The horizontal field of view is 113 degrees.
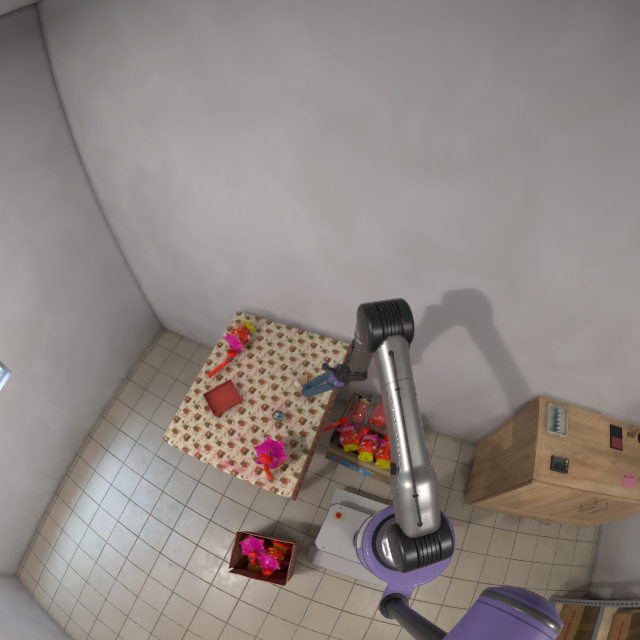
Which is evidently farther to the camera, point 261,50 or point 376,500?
point 376,500

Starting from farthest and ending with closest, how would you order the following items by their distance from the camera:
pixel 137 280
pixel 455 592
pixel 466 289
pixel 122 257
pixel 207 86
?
1. pixel 137 280
2. pixel 122 257
3. pixel 455 592
4. pixel 466 289
5. pixel 207 86

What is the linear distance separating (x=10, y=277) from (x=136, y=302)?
1126 mm

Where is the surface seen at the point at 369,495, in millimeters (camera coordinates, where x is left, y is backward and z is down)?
(-320, -1882, 1136)

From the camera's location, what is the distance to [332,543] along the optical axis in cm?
150.5

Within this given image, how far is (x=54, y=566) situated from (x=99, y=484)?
33.78 inches

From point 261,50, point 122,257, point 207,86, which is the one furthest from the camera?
point 122,257

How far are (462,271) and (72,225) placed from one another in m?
2.105

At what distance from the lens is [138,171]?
1.329 metres

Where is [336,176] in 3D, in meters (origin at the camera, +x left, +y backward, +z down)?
(-0.055, -1.015, -0.480)

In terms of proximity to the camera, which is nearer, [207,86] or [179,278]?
[207,86]

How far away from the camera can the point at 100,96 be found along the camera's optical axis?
101.7 centimetres

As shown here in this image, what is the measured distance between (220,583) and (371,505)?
109.2cm

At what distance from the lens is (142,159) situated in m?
1.258

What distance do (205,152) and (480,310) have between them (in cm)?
126.4

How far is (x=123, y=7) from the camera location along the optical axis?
64.9cm

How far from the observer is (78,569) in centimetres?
137.6

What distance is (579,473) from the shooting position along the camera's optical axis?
3.657ft

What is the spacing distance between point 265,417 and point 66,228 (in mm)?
1618

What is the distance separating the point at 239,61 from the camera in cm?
78.4

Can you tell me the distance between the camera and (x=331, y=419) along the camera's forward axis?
2.218 metres

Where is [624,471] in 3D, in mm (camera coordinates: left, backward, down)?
(-1645, -1066, 818)

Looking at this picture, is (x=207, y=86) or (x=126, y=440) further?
(x=126, y=440)
